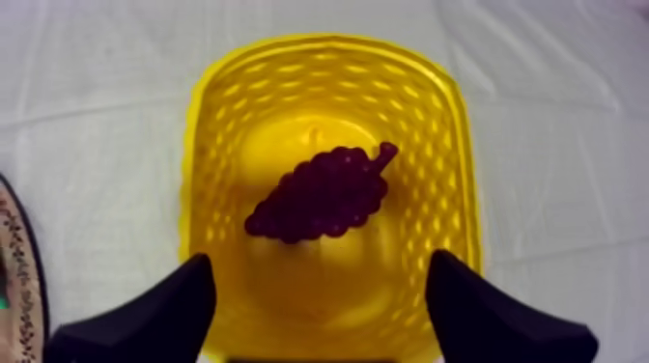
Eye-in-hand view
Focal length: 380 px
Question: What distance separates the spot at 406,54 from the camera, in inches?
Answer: 9.6 inches

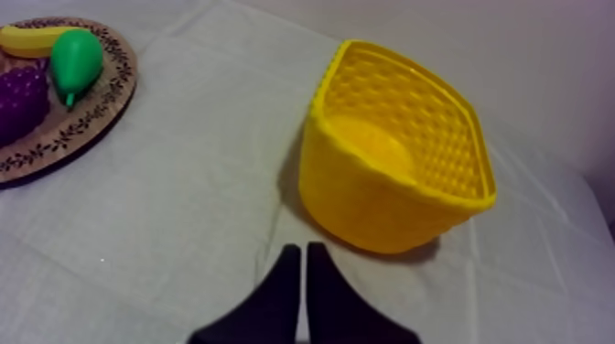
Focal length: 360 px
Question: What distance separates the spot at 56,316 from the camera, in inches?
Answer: 7.3 inches

